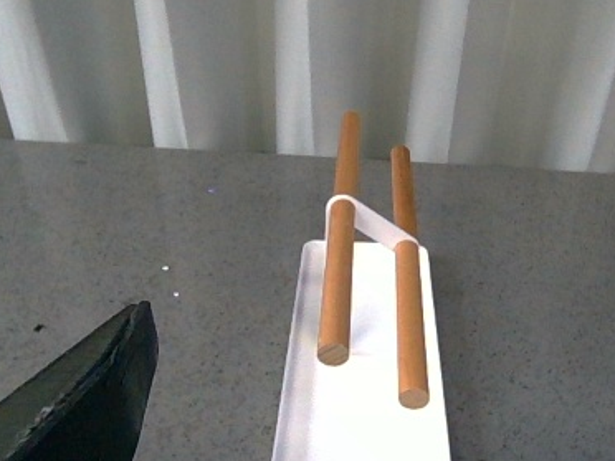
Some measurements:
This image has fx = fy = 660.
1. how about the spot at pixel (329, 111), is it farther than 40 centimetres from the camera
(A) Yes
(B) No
A
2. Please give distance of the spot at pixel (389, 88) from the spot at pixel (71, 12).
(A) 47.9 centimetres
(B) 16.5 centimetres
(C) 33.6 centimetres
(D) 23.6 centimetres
C
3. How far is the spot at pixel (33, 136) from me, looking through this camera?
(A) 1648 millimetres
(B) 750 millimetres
B
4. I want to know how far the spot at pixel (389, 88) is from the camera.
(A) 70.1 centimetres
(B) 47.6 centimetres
A
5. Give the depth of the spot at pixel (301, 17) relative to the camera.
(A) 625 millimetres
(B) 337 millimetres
A
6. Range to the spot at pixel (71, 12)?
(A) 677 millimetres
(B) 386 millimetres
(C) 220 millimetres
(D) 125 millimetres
A
